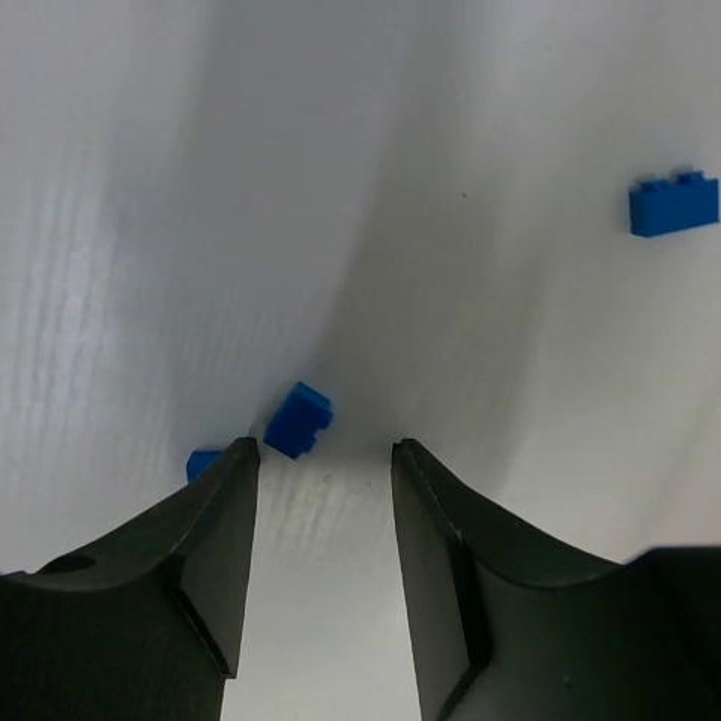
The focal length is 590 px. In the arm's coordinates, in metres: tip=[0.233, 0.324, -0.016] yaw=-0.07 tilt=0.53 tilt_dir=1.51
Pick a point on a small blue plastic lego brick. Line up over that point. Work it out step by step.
Small blue plastic lego brick: pixel (298, 419)
Spot straight below the gripper: (322, 453)
Error right in the image ≈ -0.006 m
Error up in the image ≈ 0.012 m
Image right, in the arm's axes = (cos(yaw), sin(yaw)) = (cos(-0.07), sin(-0.07)) = (0.998, -0.070)
Image up, in the arm's axes = (-sin(yaw), cos(yaw)) = (0.070, 0.998)
Move = error right × image right + error up × image up = -0.006 × (0.998, -0.070) + 0.012 × (0.070, 0.998) = (-0.005, 0.012) m
Goal = tip + move = (0.233, 0.324) + (-0.005, 0.012) = (0.228, 0.336) m
Distance to move = √((-0.005)² + 0.012²) = 0.013 m
Lined up before the move (within 0.02 m)? 0.013 < 0.02, so yes
